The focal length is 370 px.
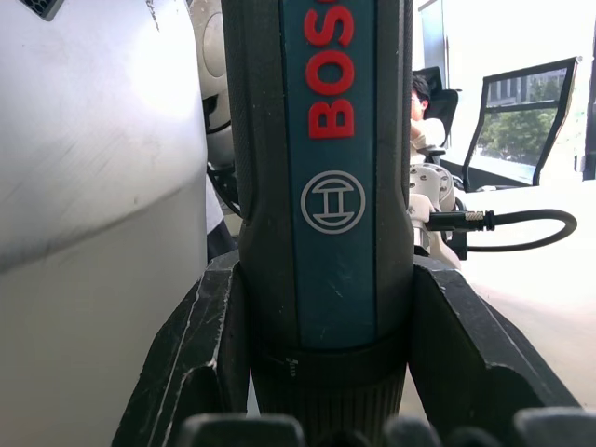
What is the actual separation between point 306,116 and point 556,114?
125.2cm

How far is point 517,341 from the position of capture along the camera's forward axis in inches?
2.30

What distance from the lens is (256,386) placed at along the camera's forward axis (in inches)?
3.34

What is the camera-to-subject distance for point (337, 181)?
0.212ft

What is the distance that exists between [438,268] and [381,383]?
0.027 m

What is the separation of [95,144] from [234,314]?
92 millimetres

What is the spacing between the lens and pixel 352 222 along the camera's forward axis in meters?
0.066

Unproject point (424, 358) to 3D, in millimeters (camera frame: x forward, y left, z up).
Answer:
(74, -26, -29)

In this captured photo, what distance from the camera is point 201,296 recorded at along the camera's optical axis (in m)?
0.069

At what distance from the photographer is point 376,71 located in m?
0.061

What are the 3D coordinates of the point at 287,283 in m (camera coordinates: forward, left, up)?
(0.070, 0.002, -0.012)

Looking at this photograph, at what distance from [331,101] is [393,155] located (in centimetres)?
1.5

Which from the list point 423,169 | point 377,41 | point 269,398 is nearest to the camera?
point 377,41

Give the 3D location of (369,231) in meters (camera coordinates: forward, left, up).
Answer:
(0.067, -0.013, -0.002)

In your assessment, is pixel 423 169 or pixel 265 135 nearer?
pixel 265 135

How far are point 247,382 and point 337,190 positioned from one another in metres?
0.043

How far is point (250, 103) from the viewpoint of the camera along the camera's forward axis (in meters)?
0.064

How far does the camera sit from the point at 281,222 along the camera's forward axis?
6.7 centimetres

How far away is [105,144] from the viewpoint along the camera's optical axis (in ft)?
0.420

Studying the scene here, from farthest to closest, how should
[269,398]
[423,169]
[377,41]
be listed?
[423,169] → [269,398] → [377,41]

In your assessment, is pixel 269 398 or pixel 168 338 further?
pixel 269 398
